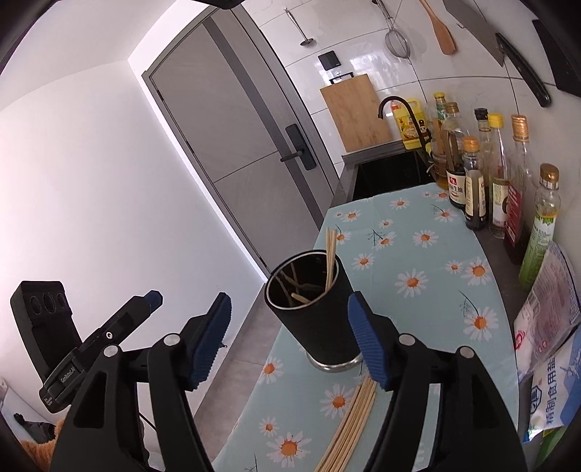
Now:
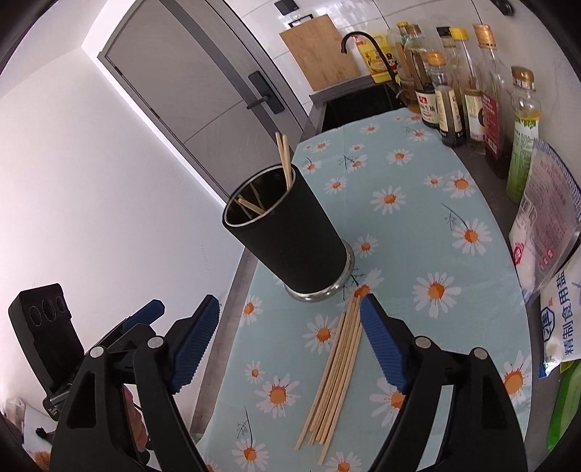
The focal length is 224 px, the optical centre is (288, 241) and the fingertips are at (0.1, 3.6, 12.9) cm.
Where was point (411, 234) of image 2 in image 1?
[428, 319]
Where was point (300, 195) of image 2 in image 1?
[339, 287]
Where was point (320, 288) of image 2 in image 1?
[340, 362]
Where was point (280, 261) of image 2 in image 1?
[310, 338]
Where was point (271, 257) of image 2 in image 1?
[302, 333]
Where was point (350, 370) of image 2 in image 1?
[360, 432]
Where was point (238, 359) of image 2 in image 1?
[253, 413]
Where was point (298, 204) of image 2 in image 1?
[336, 293]
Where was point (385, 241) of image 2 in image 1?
[403, 323]
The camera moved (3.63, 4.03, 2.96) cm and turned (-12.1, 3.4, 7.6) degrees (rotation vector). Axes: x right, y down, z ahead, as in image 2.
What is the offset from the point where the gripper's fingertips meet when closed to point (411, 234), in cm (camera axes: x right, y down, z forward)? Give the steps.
Same point in image 1: (428, 319)
Lens distortion: too large to triangulate
Depth: about 29.0 cm
Right of the camera: about 17.9 cm
Down from the camera: about -1.0 cm
Offset = (right, down, depth) - fingertips = (17.9, -1.0, 29.0) - (0.1, 3.6, 12.9) = (17.8, -4.6, 16.1) cm
Between the fingers? no
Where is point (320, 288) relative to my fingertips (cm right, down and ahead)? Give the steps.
Same point in image 1: (340, 362)
Lens distortion: too large to triangulate
Depth: about 30.4 cm
Right of the camera: about 4.4 cm
Down from the camera: about 6.6 cm
Offset = (right, down, depth) - fingertips = (4.4, 6.6, 30.4) - (0.1, 3.6, 12.9) = (4.3, 3.0, 17.5) cm
Between the fingers? no
